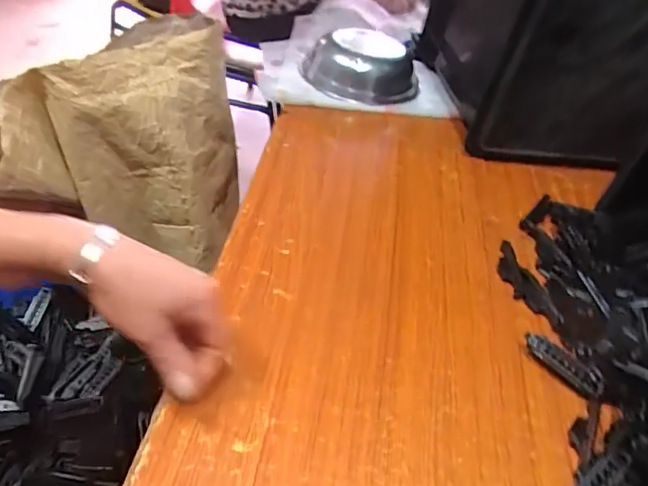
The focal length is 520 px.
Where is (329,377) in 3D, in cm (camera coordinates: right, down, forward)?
(0.5, 11.9, 45.6)

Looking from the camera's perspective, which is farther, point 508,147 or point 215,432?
point 508,147

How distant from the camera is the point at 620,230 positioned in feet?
2.095

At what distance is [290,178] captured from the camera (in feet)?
2.066

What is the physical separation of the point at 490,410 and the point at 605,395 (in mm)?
113

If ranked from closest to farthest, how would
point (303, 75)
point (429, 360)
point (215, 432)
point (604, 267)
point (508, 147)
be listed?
point (215, 432) < point (429, 360) < point (604, 267) < point (508, 147) < point (303, 75)

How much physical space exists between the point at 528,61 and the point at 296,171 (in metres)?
0.312

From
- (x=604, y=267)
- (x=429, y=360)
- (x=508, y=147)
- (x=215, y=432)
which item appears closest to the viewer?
(x=215, y=432)

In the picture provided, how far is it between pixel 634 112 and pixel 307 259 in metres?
0.447

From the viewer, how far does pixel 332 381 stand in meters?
0.454

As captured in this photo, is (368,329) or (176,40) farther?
(176,40)

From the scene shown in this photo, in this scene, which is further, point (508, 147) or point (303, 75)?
point (303, 75)

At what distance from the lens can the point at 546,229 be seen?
2.068 feet

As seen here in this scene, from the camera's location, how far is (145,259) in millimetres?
362

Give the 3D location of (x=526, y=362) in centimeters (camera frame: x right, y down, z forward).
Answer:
(19.7, 11.6, 50.1)

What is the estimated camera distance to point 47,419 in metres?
0.634

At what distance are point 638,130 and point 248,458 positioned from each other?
613mm

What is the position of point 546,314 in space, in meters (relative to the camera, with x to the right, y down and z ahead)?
(0.234, 0.075, 0.542)

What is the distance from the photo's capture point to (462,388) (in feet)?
1.529

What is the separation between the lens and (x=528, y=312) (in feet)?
1.780

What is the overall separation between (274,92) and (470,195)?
32.0cm

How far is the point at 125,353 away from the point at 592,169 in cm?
69.8

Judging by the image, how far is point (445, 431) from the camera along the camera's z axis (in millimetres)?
434
